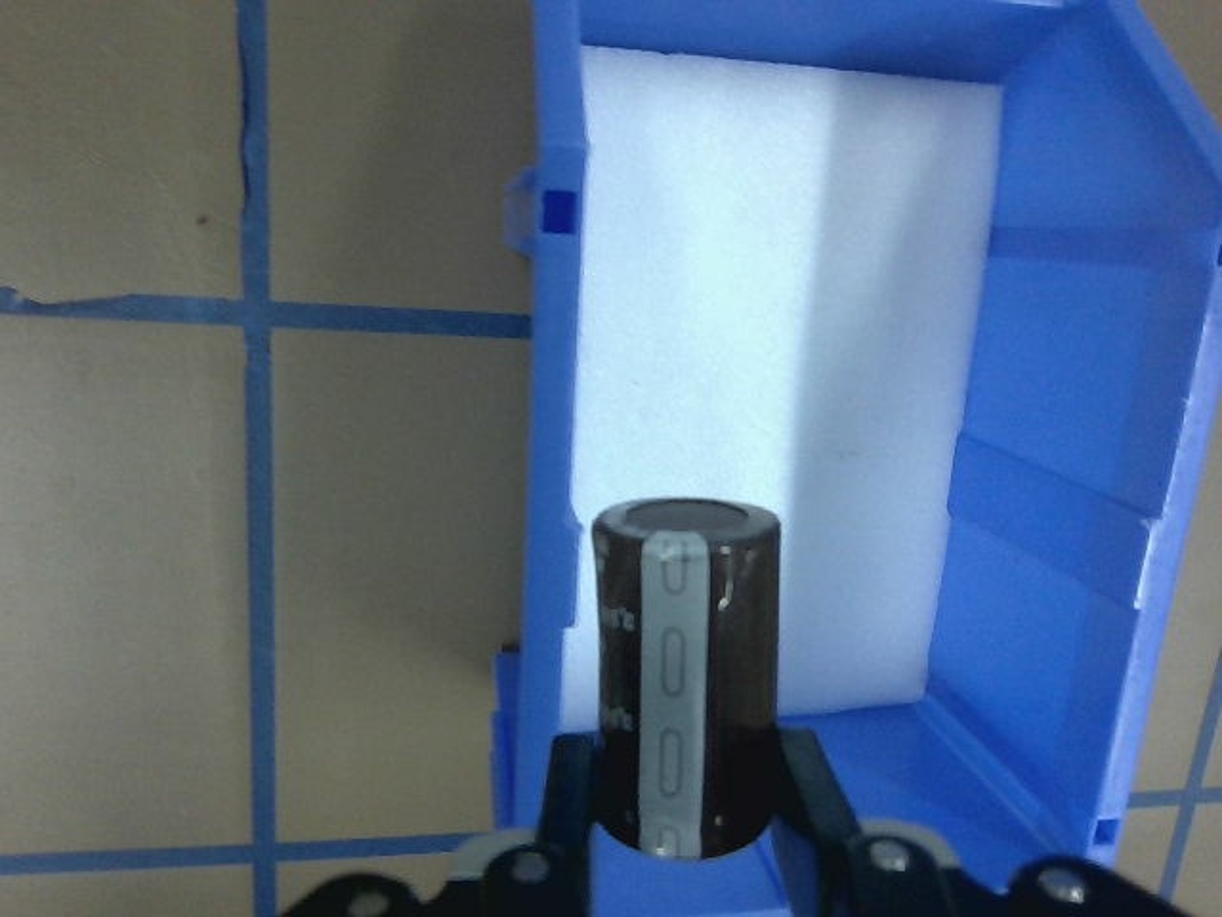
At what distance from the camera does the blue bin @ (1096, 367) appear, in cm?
Close to 32.1cm.

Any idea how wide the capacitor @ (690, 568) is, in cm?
2.9cm or so.

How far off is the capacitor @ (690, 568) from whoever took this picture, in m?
The capacitor @ (690, 568) sits about 0.133m away.

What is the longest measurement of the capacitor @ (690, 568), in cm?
Around 5.7cm long.

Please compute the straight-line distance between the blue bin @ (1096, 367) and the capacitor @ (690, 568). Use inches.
Roughly 10.0in in a straight line.

